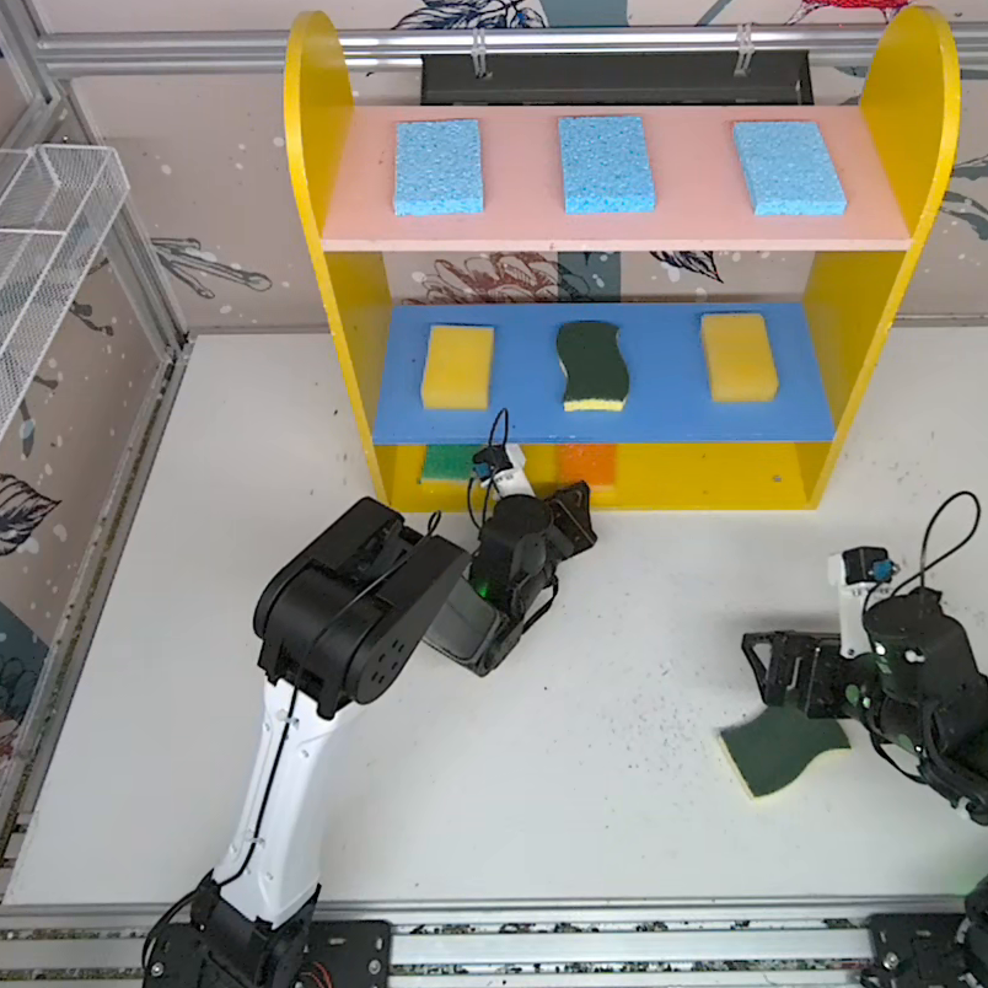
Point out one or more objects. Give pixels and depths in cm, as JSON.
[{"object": "yellow sponge on scourers", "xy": [741, 361], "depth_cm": 97.7}, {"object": "white wire mesh basket", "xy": [27, 240], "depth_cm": 89.0}]
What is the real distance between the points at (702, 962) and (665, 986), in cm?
4.1
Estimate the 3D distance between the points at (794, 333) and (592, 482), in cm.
28.8
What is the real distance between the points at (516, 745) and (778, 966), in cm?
29.2
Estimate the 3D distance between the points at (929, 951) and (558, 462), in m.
0.59
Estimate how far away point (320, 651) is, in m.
0.57
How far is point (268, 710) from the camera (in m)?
0.60
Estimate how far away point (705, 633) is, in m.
0.95
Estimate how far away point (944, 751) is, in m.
0.63
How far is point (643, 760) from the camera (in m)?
0.86
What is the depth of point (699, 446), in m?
1.09
